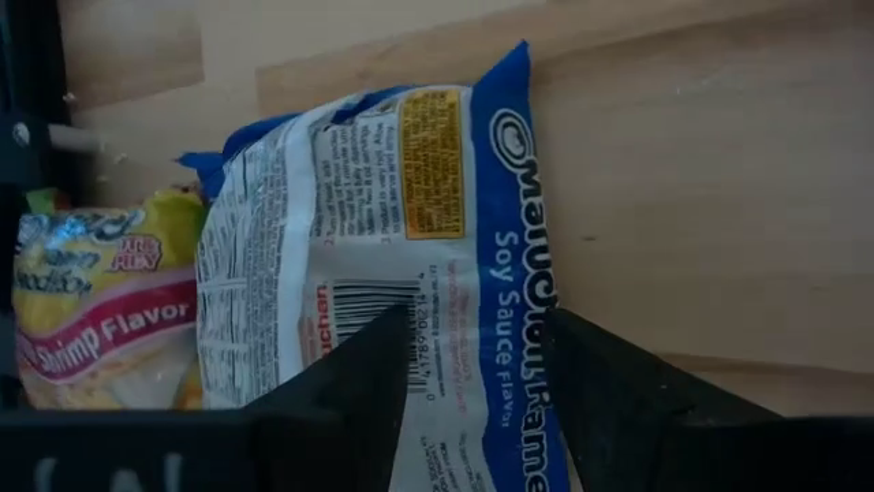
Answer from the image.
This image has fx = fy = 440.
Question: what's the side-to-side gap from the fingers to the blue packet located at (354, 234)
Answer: From here, 2.9 centimetres left.

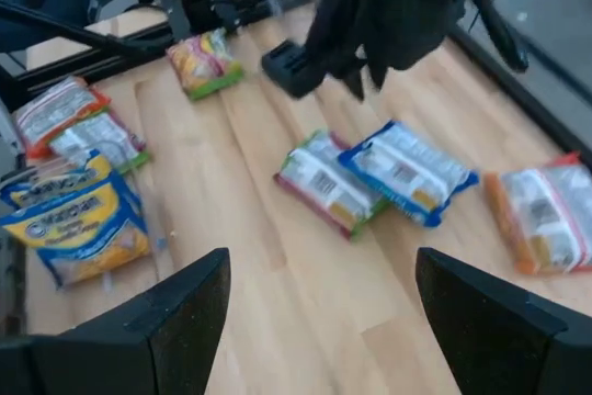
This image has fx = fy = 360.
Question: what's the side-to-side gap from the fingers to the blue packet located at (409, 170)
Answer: From here, 12.9 centimetres right.

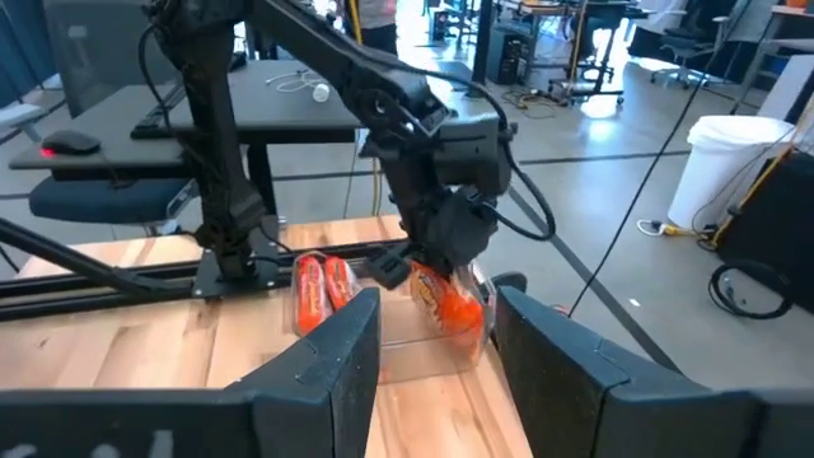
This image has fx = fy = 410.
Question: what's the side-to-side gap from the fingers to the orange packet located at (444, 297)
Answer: From here, 4.0 centimetres right.

